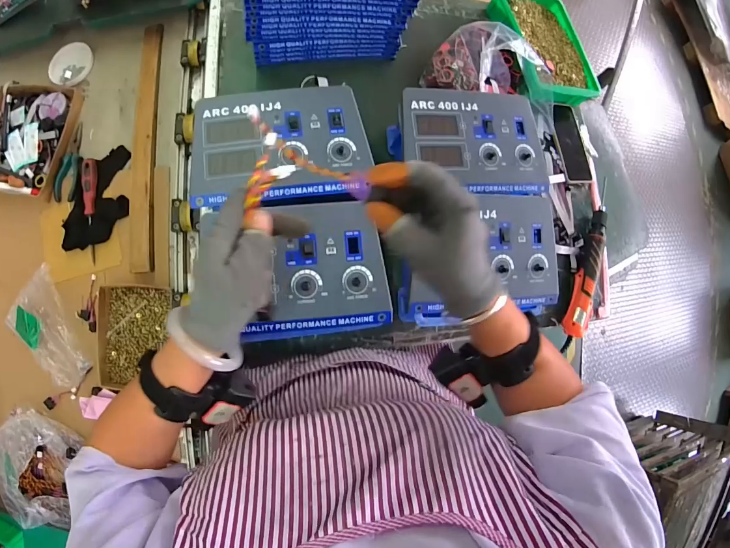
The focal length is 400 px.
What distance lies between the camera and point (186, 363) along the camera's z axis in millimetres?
280

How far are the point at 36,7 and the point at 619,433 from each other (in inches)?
44.37

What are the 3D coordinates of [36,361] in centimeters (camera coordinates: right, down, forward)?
(-56.2, 16.8, 51.3)

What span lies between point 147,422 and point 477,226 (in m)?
0.30

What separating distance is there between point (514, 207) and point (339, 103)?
0.27 m

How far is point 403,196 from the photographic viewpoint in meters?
0.29

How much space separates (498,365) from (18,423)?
76.2 cm

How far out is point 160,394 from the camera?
0.915 ft

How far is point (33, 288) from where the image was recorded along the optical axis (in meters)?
0.53

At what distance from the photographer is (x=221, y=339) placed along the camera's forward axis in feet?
0.95

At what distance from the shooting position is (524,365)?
32.5 cm

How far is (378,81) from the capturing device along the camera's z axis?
60.7 centimetres

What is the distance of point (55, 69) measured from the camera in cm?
55.0

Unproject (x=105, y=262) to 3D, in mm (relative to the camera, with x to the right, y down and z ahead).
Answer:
(-427, -14, 565)

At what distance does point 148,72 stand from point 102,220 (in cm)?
28.7

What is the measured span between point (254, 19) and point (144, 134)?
0.925 ft

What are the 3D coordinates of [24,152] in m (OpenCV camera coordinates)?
(-0.616, -0.221, 0.510)

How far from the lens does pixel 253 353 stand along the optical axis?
21.06 inches
